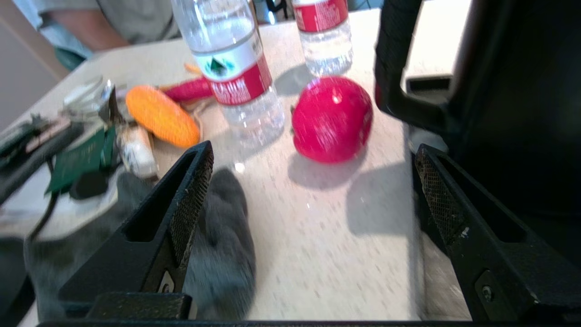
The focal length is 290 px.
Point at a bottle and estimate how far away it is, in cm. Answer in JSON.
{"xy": [216, 25], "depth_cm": 23.5}
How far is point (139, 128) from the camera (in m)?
0.366
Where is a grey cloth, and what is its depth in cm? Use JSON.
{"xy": [140, 18], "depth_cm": 81.9}
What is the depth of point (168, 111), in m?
0.350
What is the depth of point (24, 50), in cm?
145.8
